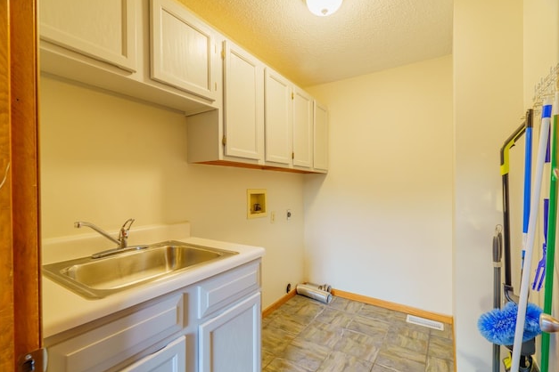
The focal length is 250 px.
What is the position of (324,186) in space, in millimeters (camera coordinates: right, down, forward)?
(536, 5, 2948)

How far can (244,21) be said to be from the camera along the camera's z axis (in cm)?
183

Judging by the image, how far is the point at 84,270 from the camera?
1.17 m

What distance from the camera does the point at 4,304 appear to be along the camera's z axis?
382 millimetres

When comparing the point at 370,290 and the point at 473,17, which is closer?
the point at 473,17

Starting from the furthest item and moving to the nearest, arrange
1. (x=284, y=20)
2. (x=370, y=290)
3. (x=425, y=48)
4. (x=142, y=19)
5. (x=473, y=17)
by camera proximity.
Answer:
1. (x=370, y=290)
2. (x=425, y=48)
3. (x=284, y=20)
4. (x=473, y=17)
5. (x=142, y=19)

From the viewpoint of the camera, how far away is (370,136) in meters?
2.67

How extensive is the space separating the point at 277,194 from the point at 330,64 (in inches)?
55.1

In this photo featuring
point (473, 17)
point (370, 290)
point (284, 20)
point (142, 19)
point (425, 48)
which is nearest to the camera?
point (142, 19)

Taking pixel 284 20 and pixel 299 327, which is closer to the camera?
pixel 284 20

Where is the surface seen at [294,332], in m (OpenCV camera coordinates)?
(0.13, 1.26, 2.15)

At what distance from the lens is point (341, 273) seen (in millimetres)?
2848

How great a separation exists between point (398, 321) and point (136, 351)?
227 centimetres

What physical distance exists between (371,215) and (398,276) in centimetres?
66

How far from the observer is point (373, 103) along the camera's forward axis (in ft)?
8.69

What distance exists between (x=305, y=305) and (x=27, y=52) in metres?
2.76

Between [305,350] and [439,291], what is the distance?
1411mm

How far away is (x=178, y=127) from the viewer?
1707mm

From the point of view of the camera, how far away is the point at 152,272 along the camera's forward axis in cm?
143

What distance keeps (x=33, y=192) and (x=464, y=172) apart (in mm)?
1858

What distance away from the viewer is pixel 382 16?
1762 mm

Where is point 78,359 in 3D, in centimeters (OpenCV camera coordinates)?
(-57, 49, 71)

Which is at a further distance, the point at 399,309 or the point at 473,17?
the point at 399,309
